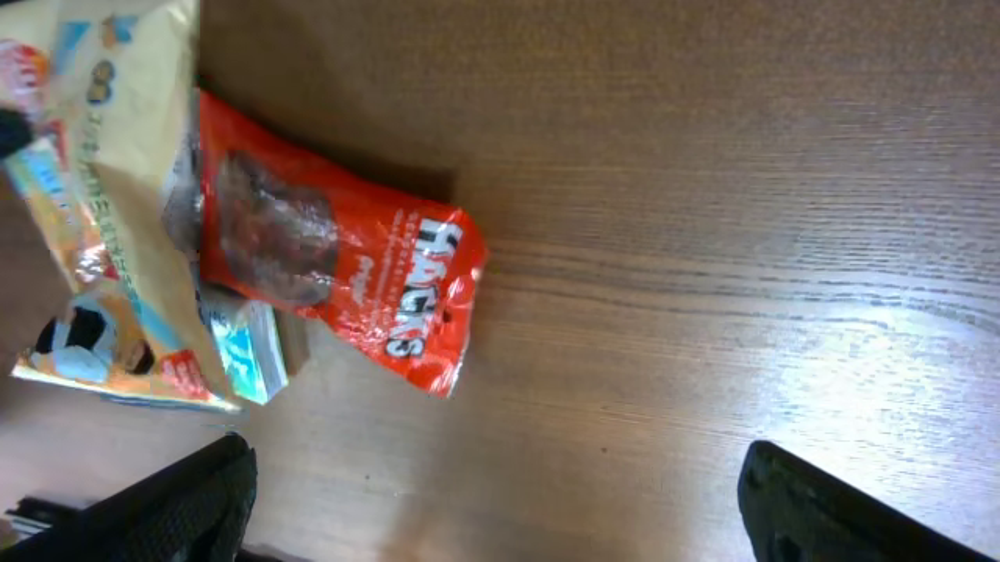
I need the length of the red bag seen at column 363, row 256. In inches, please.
Looks like 5.6 in.

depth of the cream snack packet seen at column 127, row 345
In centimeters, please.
Its depth is about 24.2 cm.

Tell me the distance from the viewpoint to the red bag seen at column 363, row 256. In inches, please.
Somewhere near 9.4 in.

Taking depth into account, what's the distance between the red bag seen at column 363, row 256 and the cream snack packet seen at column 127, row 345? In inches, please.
Best guess: 4.8 in.

